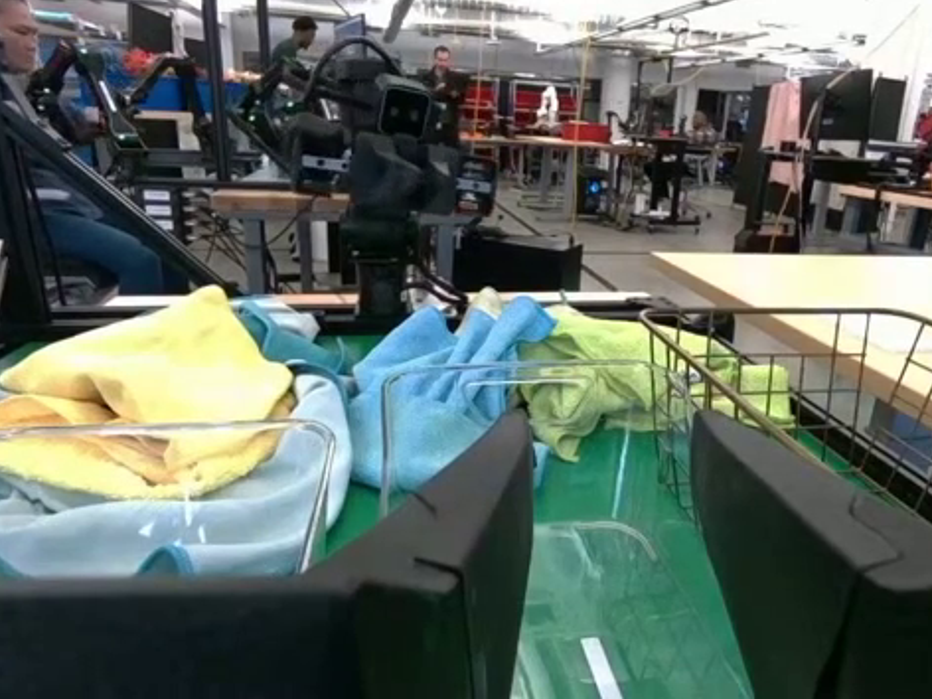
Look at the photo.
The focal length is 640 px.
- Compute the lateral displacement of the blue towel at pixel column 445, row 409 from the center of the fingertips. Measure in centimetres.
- left 8.7 cm
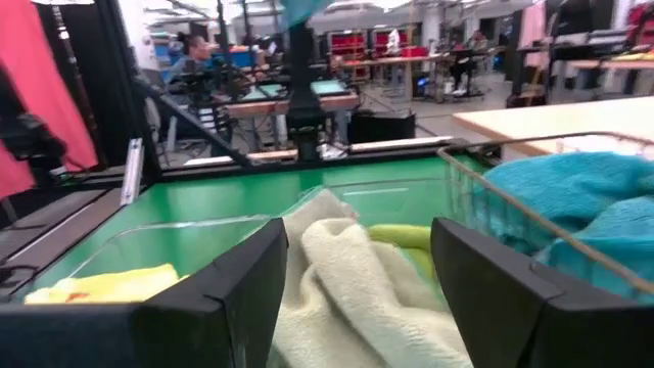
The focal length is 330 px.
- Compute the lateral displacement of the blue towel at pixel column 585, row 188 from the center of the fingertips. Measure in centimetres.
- right 20.5 cm
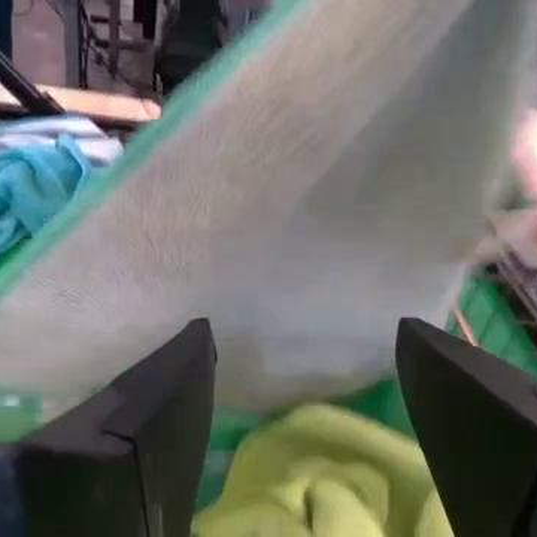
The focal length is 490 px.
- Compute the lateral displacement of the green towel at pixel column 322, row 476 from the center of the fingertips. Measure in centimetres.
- right 2.3 cm
